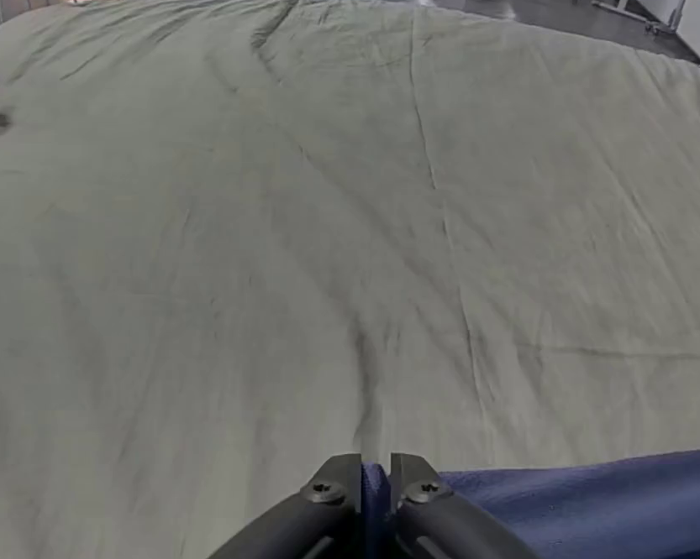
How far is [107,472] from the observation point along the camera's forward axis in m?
0.233

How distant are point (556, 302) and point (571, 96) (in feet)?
1.341

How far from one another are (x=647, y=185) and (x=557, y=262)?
0.679 ft

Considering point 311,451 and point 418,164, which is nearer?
point 311,451

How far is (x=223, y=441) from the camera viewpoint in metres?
0.254

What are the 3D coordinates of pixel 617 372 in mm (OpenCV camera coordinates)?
(186, 67, 298)

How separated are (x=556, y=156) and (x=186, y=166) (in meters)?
0.382

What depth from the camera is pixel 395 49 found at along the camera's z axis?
645mm

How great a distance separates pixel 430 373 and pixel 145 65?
1.814 ft

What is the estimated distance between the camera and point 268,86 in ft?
1.753

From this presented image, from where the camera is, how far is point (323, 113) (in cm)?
49.5

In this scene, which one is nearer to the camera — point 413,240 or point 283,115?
point 413,240

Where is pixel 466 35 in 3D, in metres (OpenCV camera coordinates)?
(0.194, -0.410, 0.719)

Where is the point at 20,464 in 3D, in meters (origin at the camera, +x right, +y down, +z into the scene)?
(-0.193, 0.111, 0.227)

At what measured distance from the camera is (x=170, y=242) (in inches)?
13.91

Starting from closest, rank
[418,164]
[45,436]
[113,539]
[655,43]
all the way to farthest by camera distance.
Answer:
[113,539] < [45,436] < [418,164] < [655,43]

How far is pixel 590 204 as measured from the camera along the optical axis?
423 mm

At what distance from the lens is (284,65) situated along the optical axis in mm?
577

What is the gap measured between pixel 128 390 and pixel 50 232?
0.180 meters

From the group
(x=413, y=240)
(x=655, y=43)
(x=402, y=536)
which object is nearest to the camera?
(x=402, y=536)

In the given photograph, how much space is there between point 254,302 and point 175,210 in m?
0.122

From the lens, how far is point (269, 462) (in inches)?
9.76

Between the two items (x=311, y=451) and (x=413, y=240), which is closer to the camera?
(x=311, y=451)
